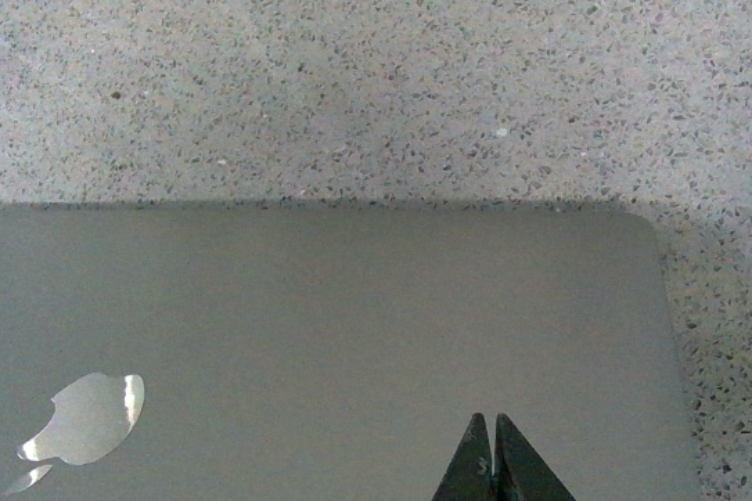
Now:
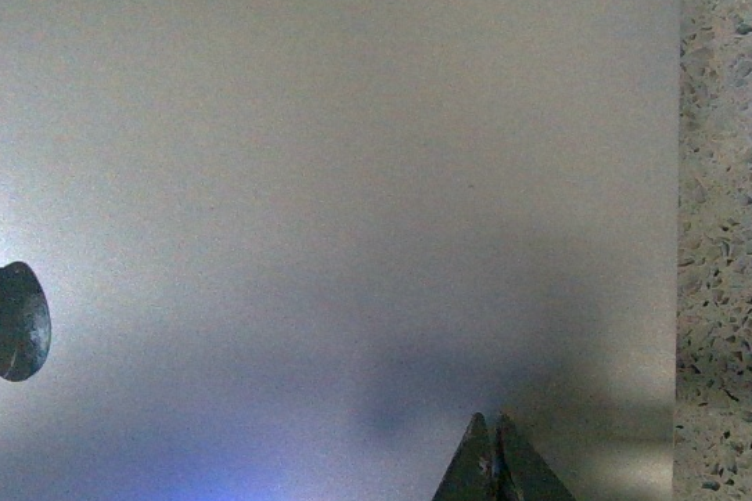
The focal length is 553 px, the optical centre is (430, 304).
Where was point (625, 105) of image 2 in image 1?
[618, 376]
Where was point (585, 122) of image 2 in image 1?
[593, 387]
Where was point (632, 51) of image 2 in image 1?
[623, 342]
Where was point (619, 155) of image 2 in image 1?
[614, 408]
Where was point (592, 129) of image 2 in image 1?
[597, 391]
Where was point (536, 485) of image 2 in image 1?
on the gripper
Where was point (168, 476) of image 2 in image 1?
out of view
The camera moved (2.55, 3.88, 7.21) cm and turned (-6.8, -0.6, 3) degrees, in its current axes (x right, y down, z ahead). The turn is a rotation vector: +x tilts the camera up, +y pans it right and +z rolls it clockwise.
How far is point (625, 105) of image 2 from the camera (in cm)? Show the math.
In image 1: (618, 376)
Lens distortion: small
Corrected for the turn = (618, 376) rotated by (6.8, 0.6, -3) degrees = (625, 300)
Parallax in y = 300 - 105 = 195 px
Pixels from centre = 300 - 304 = -4 px
Depth = (focal length × move down - pixels from centre × move ahead) / parallax = (553 × 3.88 - (-4) × 7.21) / 195 = (2145.64 - (-28.84)) / 195 = 2174.48 / 195 = 11.2 cm
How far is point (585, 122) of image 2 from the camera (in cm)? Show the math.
In image 1: (593, 387)
Lens distortion: small
Corrected for the turn = (593, 387) rotated by (6.8, 0.6, -3) degrees = (600, 312)
Parallax in y = 312 - 122 = 190 px
Pixels from centre = 312 - 304 = 8 px
Depth = (focal length × move down - pixels from centre × move ahead) / parallax = (553 × 3.88 - 8 × 7.21) / 190 = (2145.64 - 57.68) / 190 = 2087.96 / 190 = 11.0 cm
